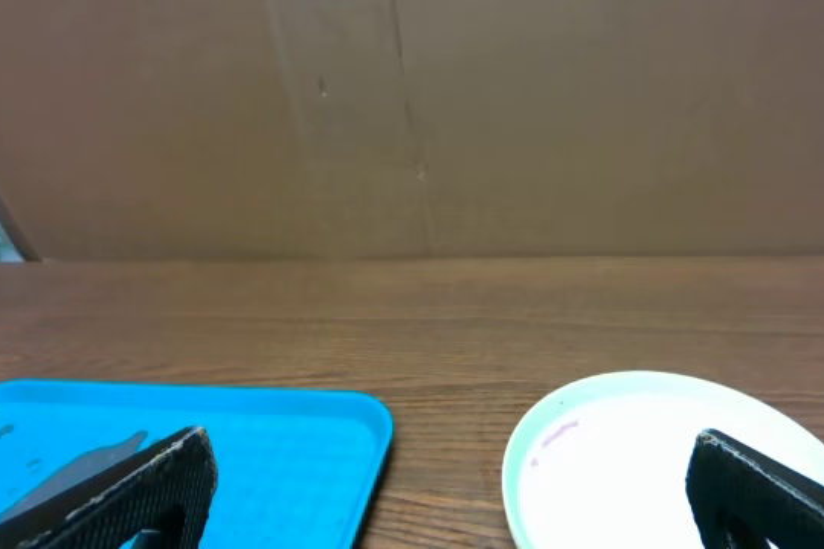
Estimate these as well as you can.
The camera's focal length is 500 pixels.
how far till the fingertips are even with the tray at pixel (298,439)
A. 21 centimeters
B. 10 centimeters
A. 21 centimeters
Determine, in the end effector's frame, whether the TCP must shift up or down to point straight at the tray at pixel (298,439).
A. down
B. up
A. down
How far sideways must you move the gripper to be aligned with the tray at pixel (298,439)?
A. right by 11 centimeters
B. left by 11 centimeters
B. left by 11 centimeters
